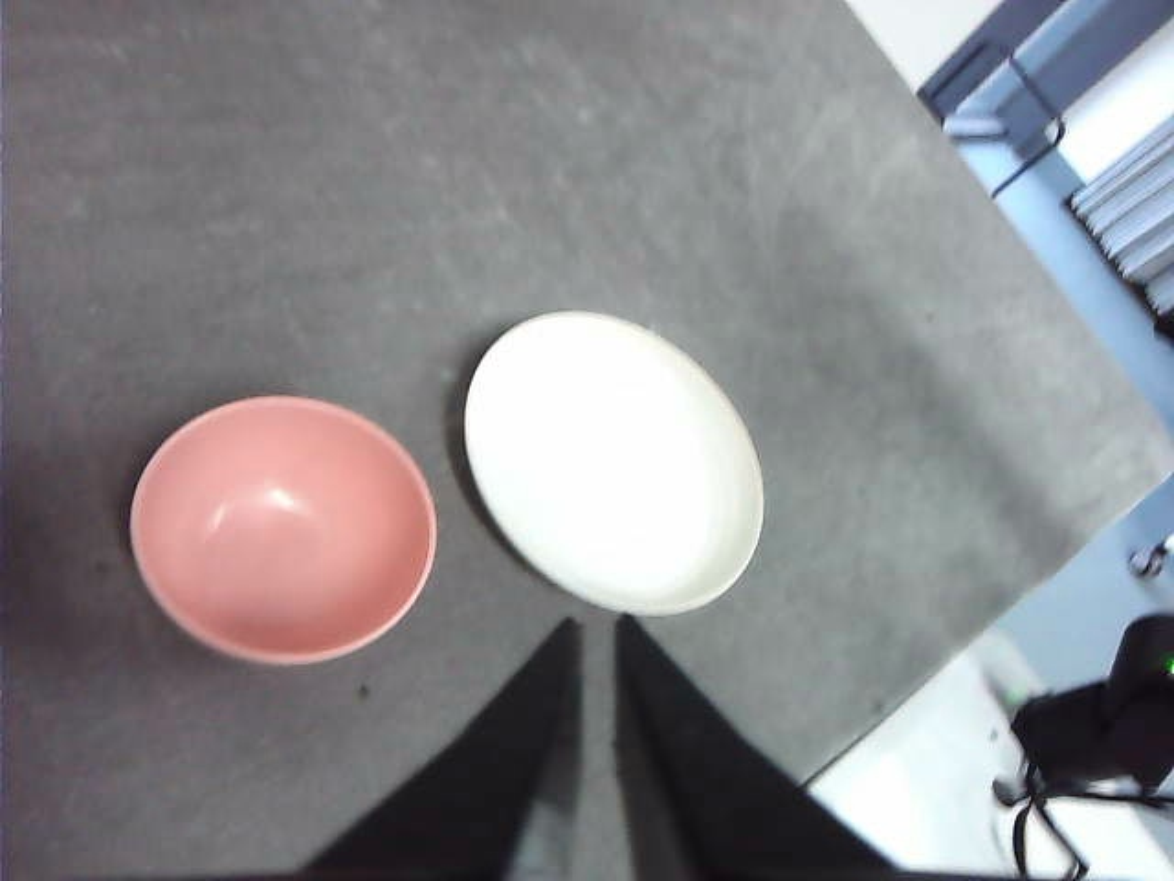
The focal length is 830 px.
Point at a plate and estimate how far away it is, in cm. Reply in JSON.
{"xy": [611, 459], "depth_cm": 52.0}
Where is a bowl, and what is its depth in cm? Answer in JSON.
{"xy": [283, 525], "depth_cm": 40.1}
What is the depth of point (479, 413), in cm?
47.2
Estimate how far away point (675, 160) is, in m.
0.721
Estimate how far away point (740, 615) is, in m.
0.515
